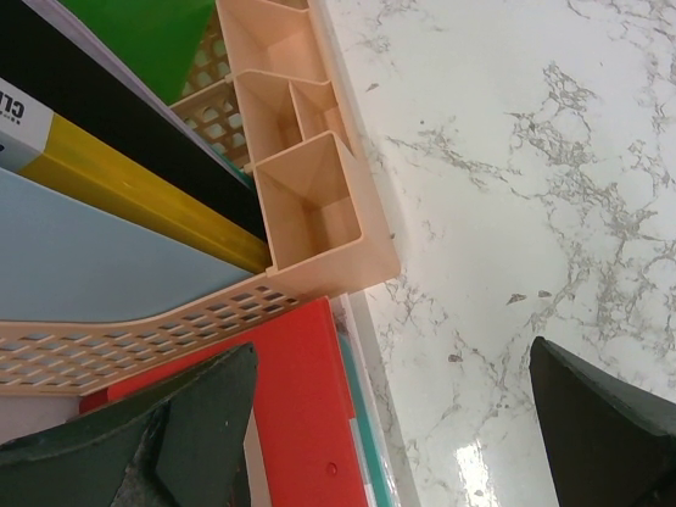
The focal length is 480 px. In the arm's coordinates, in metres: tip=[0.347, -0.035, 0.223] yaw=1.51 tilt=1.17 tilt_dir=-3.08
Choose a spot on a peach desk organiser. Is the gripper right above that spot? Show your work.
Peach desk organiser: pixel (305, 157)
Where the gripper would land: (480, 395)
Offset right in the image ≈ -0.103 m
Offset up in the image ≈ 0.162 m
Image right, in the arm's axes = (cos(yaw), sin(yaw)) = (cos(1.51), sin(1.51)) = (0.061, 0.998)
Image up, in the arm's axes = (-sin(yaw), cos(yaw)) = (-0.998, 0.061)
Move = offset right × image right + offset up × image up = -0.103 × (0.061, 0.998) + 0.162 × (-0.998, 0.061) = (-0.168, -0.093) m
Goal = tip + move = (0.347, -0.035) + (-0.168, -0.093) = (0.179, -0.128) m
Distance to move = √((-0.168)² + (-0.093)²) = 0.192 m
Lined up (within 0.02 m)? 0.192 ≥ 0.02, so no
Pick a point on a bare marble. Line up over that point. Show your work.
Bare marble: pixel (575, 152)
Where the gripper would land: (480, 395)
Offset right in the image ≈ 0.082 m
Offset up in the image ≈ 0.177 m
Image right, in the arm's axes = (cos(yaw), sin(yaw)) = (cos(1.51), sin(1.51)) = (0.061, 0.998)
Image up, in the arm's axes = (-sin(yaw), cos(yaw)) = (-0.998, 0.061)
Move = offset right × image right + offset up × image up = 0.082 × (0.061, 0.998) + 0.177 × (-0.998, 0.061) = (-0.172, 0.093) m
Goal = tip + move = (0.347, -0.035) + (-0.172, 0.093) = (0.175, 0.058) m
Distance to move = √((-0.172)² + 0.093²) = 0.196 m
Lined up already (within 0.02 m)? 0.196 ≥ 0.02, so no
